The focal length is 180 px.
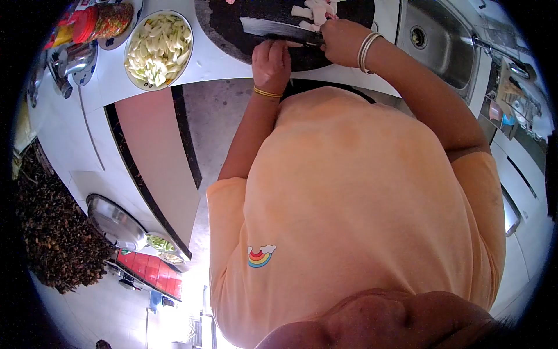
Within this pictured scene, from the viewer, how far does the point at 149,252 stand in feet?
2.73

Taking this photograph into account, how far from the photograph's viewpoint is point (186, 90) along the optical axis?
3.282 feet

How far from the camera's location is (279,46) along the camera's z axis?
261mm

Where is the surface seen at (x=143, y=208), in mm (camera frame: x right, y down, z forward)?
(-652, 149, 617)

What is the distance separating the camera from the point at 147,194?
629 mm

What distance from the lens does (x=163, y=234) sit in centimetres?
74.3

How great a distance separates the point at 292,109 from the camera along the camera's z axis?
31.9 centimetres

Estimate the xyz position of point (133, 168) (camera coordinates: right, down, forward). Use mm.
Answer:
(-607, -31, 516)

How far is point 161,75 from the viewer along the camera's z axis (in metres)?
0.28

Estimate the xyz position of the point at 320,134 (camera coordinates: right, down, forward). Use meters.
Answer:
(0.038, -0.045, 0.190)

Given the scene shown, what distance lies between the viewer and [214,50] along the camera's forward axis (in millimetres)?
311

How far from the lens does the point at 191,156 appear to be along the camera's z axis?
1323mm
